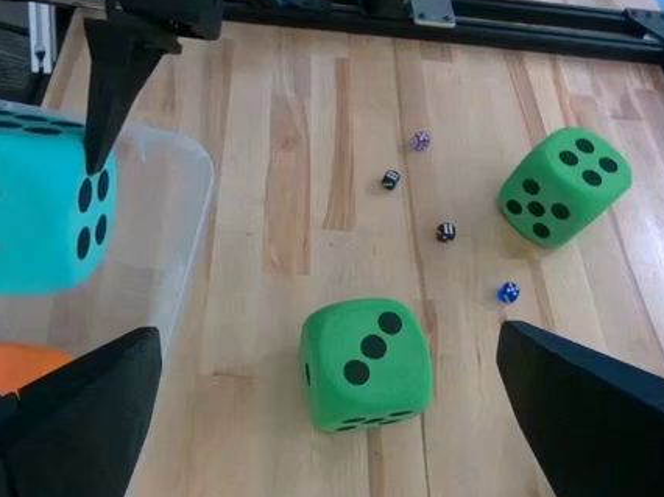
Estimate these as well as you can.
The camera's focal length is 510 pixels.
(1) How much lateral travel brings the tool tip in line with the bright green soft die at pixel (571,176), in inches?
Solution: It comes to 8.8 inches to the right.
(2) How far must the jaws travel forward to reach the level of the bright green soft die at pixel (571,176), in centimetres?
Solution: About 33.0 centimetres, forward only.
